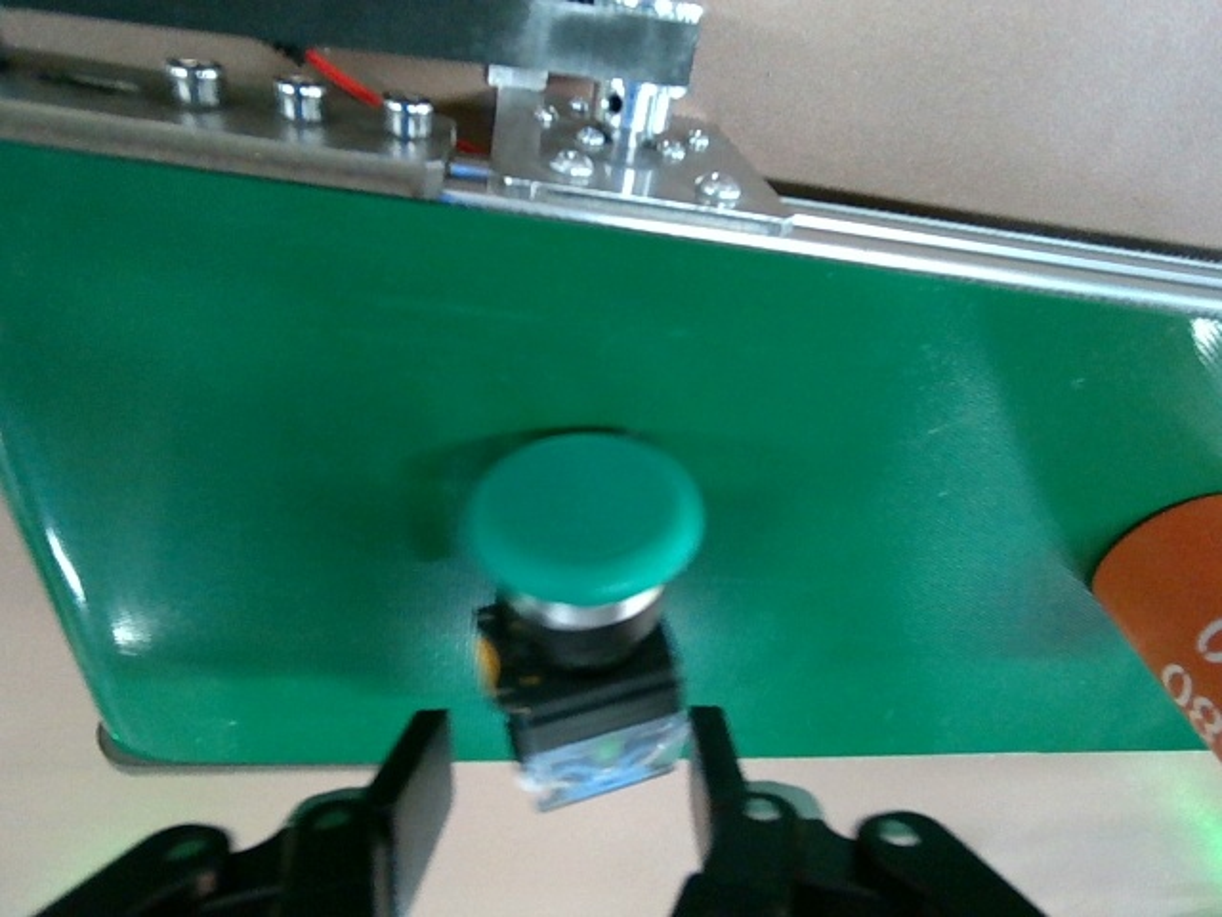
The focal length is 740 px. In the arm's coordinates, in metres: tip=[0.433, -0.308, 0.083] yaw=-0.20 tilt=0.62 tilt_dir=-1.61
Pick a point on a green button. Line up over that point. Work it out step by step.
Green button: at (583, 516)
Spot straight below the gripper: (571, 746)
Offset right in the image ≈ 0.007 m
Offset up in the image ≈ 0.064 m
Image right, in the arm's axes = (cos(yaw), sin(yaw)) = (cos(-0.20), sin(-0.20)) = (0.980, -0.199)
Image up, in the arm's axes = (-sin(yaw), cos(yaw)) = (0.199, 0.980)
Move = offset right × image right + offset up × image up = 0.007 × (0.980, -0.199) + 0.064 × (0.199, 0.980) = (0.020, 0.061) m
Goal = tip + move = (0.433, -0.308) + (0.020, 0.061) = (0.453, -0.247) m
Length of the move = √(0.020² + 0.061²) = 0.064 m
Lined up to begin with (within 0.02 m)? 0.064 ≥ 0.02, so no
